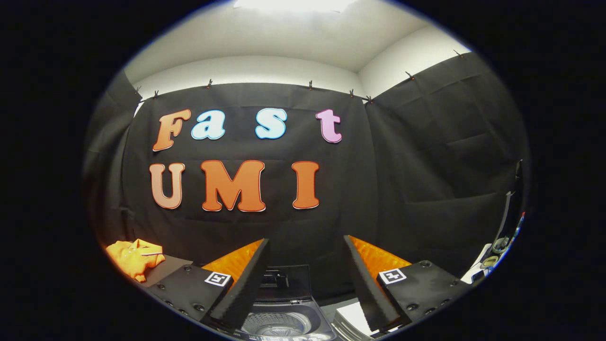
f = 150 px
How much distance separates the camera from the spot at (371,239)? (in inches)
about 40.0 inches
Could you estimate how far the spot at (382,123) is from the camera? (in inches)
about 42.8 inches
What's nearer the camera in this picture, the spot at (306,68) or the spot at (225,94)?
the spot at (225,94)
How far is the spot at (352,84) from me, looking through this camera? (in inches)
about 74.4 inches
How far does the spot at (304,250) lie from the point of view of this shot? (in inches)
about 33.4 inches
Give me the range from the camera to the spot at (431,139). (in inches)
about 28.7 inches
